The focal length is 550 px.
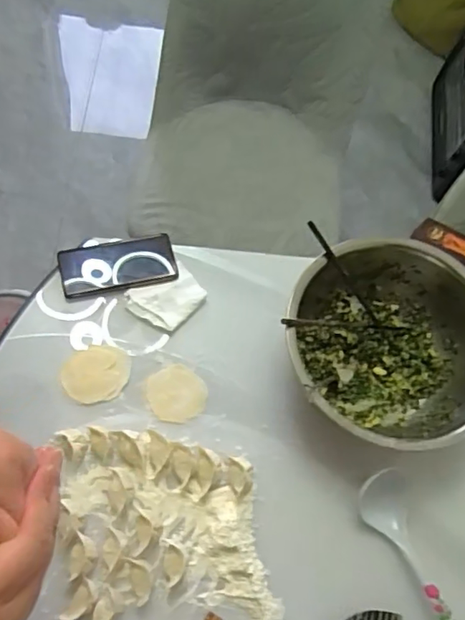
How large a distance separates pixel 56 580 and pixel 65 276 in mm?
403

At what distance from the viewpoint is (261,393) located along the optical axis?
752 millimetres

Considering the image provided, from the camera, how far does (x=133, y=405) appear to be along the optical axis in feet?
2.31

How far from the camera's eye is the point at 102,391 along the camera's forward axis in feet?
2.31

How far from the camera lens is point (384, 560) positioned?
671 millimetres

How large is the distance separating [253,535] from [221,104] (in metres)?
1.00

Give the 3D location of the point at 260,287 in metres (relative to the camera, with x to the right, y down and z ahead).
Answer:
(0.038, -0.031, 0.821)

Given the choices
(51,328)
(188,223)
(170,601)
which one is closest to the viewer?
(170,601)

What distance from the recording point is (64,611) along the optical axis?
58.1 centimetres

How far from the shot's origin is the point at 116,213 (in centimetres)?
174.0

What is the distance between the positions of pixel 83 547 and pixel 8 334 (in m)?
0.30

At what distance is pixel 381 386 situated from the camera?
0.77 meters

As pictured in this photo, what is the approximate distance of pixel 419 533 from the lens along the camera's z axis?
0.69 meters

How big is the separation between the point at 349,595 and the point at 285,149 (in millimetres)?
969

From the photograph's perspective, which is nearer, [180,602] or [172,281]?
[180,602]

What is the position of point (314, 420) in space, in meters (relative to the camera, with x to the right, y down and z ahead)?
(0.106, 0.149, 0.739)

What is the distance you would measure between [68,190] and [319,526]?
144.2 centimetres

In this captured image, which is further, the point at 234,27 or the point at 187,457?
the point at 234,27

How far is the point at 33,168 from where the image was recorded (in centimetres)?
181.0

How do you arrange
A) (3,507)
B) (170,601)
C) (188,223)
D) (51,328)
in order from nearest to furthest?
(3,507) → (170,601) → (51,328) → (188,223)

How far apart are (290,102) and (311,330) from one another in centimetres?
76.0

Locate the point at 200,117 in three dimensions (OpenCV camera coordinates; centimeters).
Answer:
(-7.6, -42.8, 127.1)

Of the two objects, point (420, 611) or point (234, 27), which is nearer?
point (420, 611)
